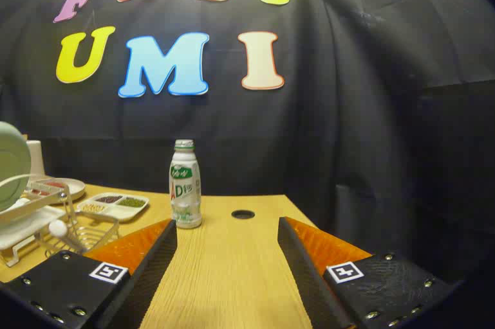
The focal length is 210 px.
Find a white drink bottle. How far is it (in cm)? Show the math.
Location: (185, 186)
Endpoints: (169, 185), (200, 183)
Span in pixels = √((200 − 169)² + (185 − 183)²) = 31 px
Actual span ≈ 5.7 cm
Depth = focal length × actual span ÷ span in pixels = 210 × 5.7 ÷ 31 = 38.6 cm
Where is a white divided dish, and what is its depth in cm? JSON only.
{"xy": [114, 206], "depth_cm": 40.7}
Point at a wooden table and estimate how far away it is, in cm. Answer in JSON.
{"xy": [226, 279], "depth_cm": 21.0}
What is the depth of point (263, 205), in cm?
52.2
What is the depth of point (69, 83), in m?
0.659
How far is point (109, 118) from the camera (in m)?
0.686
